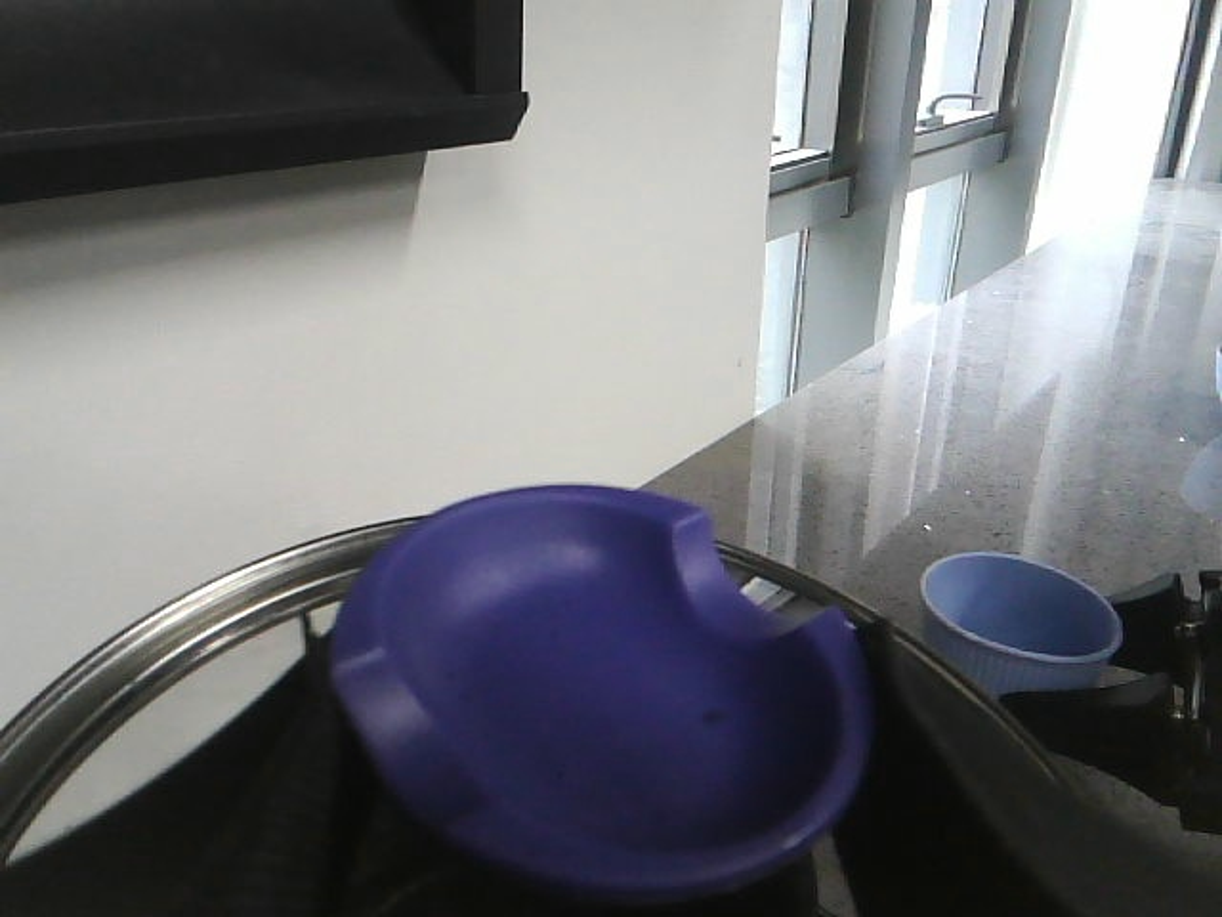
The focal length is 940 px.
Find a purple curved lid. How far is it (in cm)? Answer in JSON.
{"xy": [562, 682], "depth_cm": 10.0}
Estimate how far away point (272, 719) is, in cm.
8.3
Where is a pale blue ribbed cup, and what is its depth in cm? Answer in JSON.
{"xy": [1020, 625], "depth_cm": 48.0}
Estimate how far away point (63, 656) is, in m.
0.42
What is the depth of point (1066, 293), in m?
1.24
